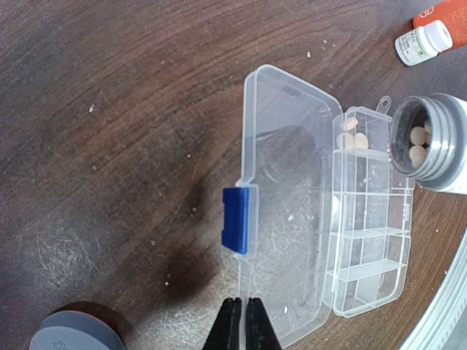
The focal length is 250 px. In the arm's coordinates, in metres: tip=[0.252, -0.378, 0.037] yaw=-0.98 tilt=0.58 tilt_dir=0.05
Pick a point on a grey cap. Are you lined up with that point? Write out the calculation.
Grey cap: pixel (67, 329)
Going straight down, the gripper lands at: (225, 287)
Gap right in the picture ≈ -0.079 m
Gap up in the picture ≈ -0.015 m
Picture right, in the arm's axes = (cos(yaw), sin(yaw)) = (cos(-0.98), sin(-0.98)) = (0.557, -0.830)
Picture up, in the arm's axes = (-sin(yaw), cos(yaw)) = (0.830, 0.557)
Move = gap right × picture right + gap up × picture up = -0.079 × (0.557, -0.830) + (-0.015) × (0.830, 0.557) = (-0.056, 0.057) m
New position = tip + move = (0.252, -0.378) + (-0.056, 0.057) = (0.196, -0.321) m
Distance to move = √((-0.056)² + 0.057²) = 0.080 m
Lined up (within 0.02 m)? 0.080 ≥ 0.02, so no
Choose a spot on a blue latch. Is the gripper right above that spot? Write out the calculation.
Blue latch: pixel (236, 198)
Going straight down, the gripper lands at: (225, 287)
Gap right in the picture ≈ -0.005 m (as if seen from straight overhead; perspective puts the point's pixel right of the landing spot)
Gap up in the picture ≈ 0.047 m
Picture right, in the arm's axes = (cos(yaw), sin(yaw)) = (cos(-0.98), sin(-0.98)) = (0.557, -0.830)
Picture up, in the arm's axes = (-sin(yaw), cos(yaw)) = (0.830, 0.557)
Move = gap right × picture right + gap up × picture up = -0.005 × (0.557, -0.830) + 0.047 × (0.830, 0.557) = (0.036, 0.030) m
New position = tip + move = (0.252, -0.378) + (0.036, 0.030) = (0.288, -0.348) m
Distance to move = √(0.036² + 0.030²) = 0.047 m
Lined up (within 0.02 m)? 0.047 ≥ 0.02, so no
